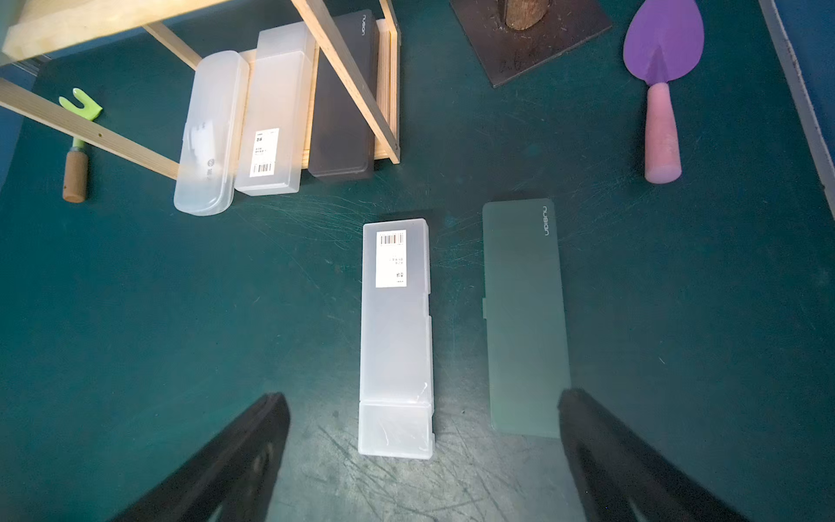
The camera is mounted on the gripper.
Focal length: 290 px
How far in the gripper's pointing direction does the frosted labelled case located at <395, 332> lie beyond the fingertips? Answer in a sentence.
The approach depth from the fingertips to the frosted labelled case located at <395, 332> is about 16.7cm.

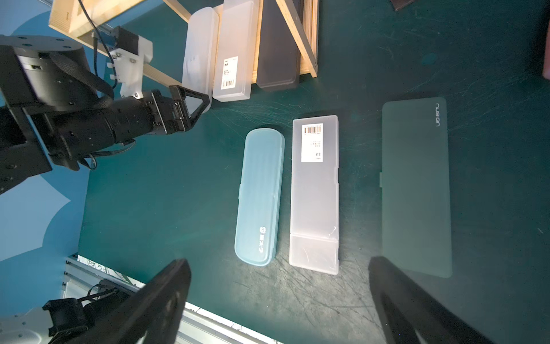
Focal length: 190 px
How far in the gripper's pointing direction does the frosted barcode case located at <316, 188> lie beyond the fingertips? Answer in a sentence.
The approach depth from the fingertips to the frosted barcode case located at <316, 188> is about 18.1cm.

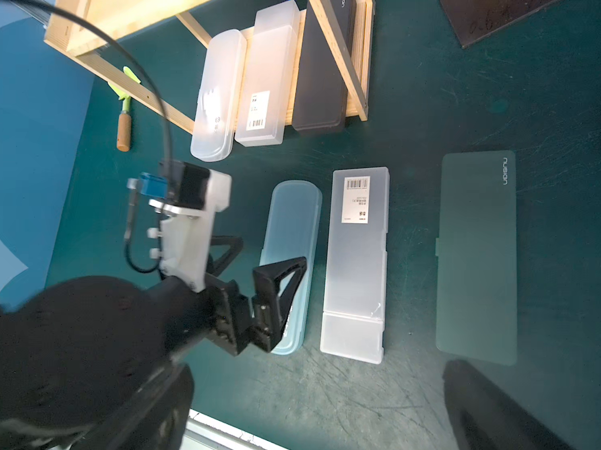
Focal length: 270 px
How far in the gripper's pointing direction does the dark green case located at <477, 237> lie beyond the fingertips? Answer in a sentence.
The approach depth from the fingertips to the dark green case located at <477, 237> is about 18.8cm.

